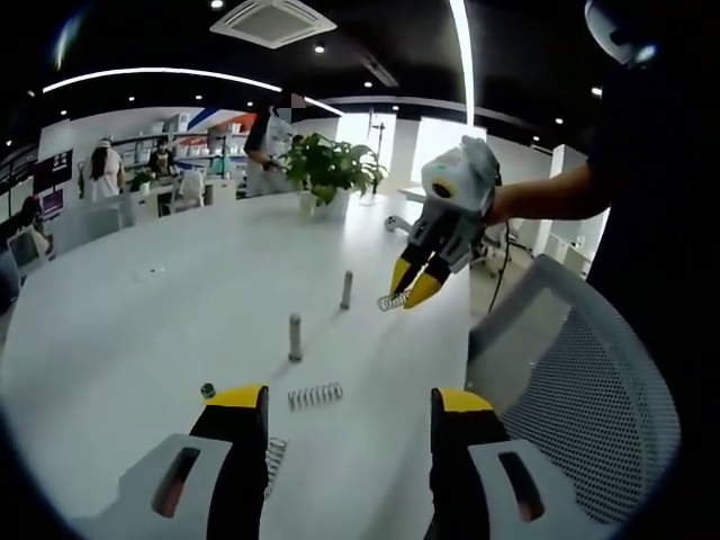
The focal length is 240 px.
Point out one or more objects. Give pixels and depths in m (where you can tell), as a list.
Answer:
- potted plant (329,169): 0.780 m
- bright light strip (465,46)
- vent (279,20)

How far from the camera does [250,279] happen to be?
40.5 centimetres

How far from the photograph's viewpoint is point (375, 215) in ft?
3.529

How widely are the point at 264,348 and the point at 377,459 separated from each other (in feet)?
0.585

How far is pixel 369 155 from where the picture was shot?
81.3cm

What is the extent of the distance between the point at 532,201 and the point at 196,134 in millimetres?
5186

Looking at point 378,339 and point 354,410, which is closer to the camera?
point 354,410

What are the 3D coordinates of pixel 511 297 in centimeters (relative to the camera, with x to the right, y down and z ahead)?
(22.6, 2.8, 29.5)

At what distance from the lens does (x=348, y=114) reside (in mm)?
4843

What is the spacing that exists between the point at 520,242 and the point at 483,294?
310.3cm

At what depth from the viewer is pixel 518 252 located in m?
4.122

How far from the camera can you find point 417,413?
20.4 cm

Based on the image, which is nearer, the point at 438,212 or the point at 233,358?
the point at 233,358

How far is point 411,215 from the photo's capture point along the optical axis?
3.980ft

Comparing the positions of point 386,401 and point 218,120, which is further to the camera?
point 218,120

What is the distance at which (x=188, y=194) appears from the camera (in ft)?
6.544

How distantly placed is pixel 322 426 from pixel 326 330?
5.66 inches

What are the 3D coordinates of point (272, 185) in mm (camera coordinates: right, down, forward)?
(-565, -625, 1445)
